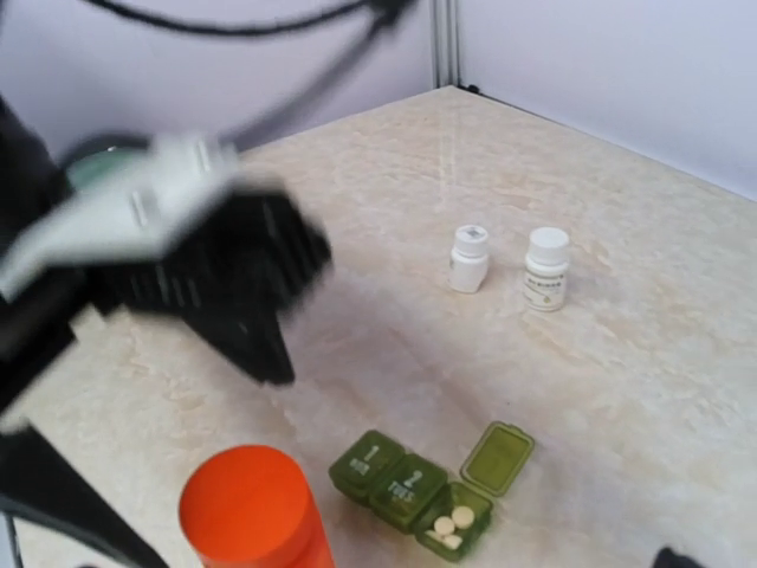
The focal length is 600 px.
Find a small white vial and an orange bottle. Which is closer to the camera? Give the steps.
Small white vial: pixel (548, 260), depth ≈ 43.3 cm
Orange bottle: pixel (248, 511), depth ≈ 21.2 cm
Comparison: 21.2 < 43.3
Closer: orange bottle
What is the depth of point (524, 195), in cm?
61.0
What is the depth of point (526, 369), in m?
0.41
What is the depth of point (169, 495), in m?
0.35
